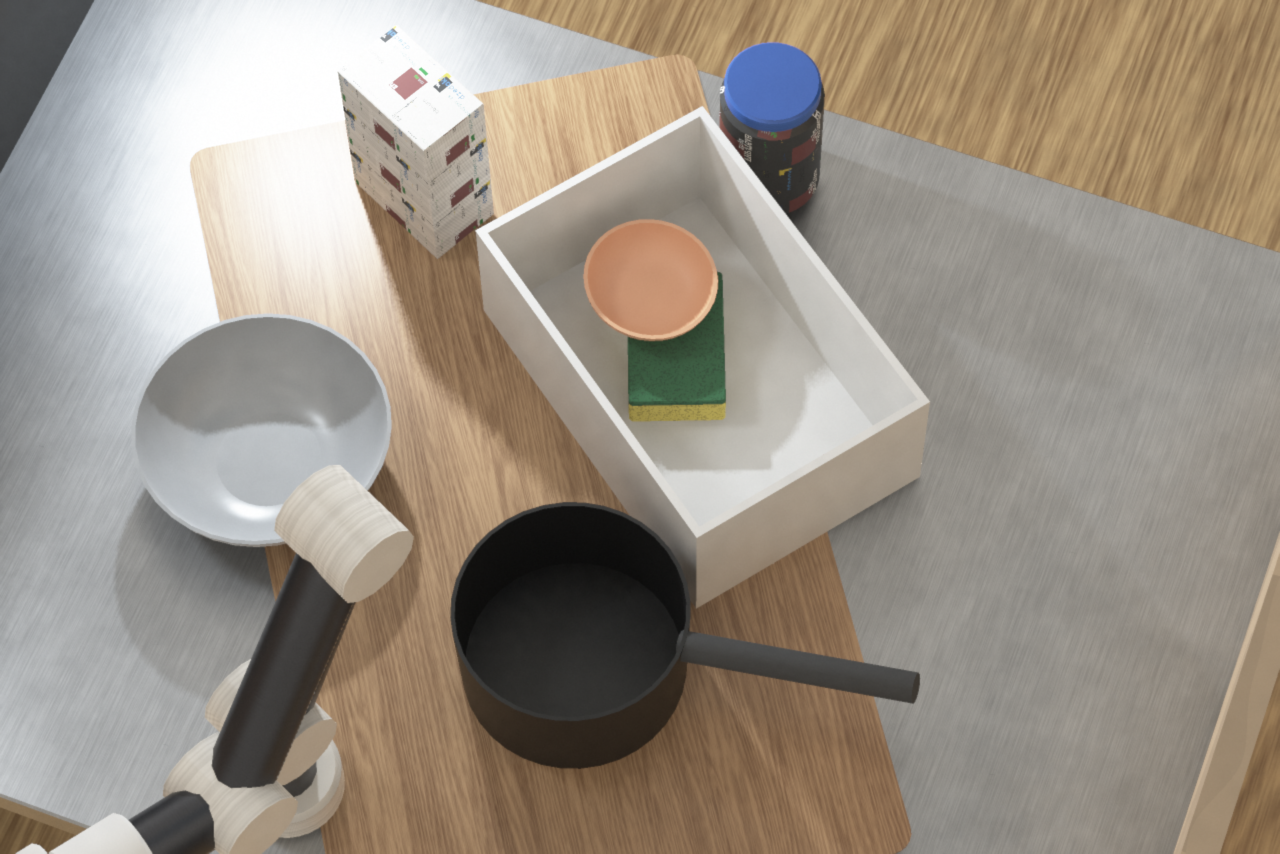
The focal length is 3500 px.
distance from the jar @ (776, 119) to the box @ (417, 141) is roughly 27 cm
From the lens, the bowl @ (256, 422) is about 264 cm away.
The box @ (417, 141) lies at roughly 258 cm from the camera.
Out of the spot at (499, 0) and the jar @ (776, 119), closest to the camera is the jar @ (776, 119).
